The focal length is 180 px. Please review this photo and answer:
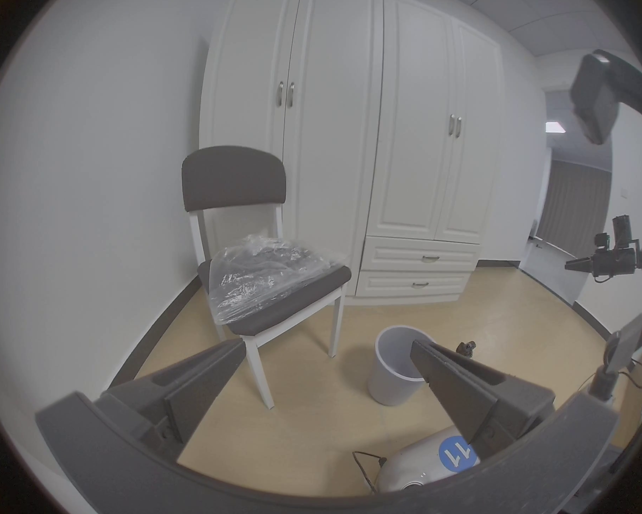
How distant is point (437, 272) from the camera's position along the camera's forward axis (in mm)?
974

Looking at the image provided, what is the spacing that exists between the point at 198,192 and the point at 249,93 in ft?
1.651

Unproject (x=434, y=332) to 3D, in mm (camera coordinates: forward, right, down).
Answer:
(855, 619, 418)

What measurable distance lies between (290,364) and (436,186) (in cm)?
105.7

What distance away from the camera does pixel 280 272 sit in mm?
439

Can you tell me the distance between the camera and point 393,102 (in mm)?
603

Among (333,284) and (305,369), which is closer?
(333,284)

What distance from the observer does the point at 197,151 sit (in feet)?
1.457

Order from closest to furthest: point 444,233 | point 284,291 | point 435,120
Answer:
1. point 284,291
2. point 435,120
3. point 444,233

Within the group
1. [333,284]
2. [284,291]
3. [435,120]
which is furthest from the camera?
[435,120]

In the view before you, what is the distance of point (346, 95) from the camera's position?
0.596 metres

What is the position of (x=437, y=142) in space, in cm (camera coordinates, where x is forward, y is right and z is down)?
(67.4, 54.3, -53.5)

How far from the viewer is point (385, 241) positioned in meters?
0.871

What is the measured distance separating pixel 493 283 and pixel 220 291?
210.2cm

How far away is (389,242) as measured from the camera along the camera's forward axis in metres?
0.874

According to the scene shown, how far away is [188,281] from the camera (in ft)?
3.222

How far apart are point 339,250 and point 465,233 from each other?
749mm

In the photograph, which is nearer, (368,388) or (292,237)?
(368,388)

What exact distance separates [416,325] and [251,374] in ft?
2.833

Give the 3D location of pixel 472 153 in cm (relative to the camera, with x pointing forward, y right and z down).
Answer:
(68.5, 78.1, -53.1)

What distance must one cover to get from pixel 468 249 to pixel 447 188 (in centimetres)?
40.6

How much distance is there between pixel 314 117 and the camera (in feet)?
2.084
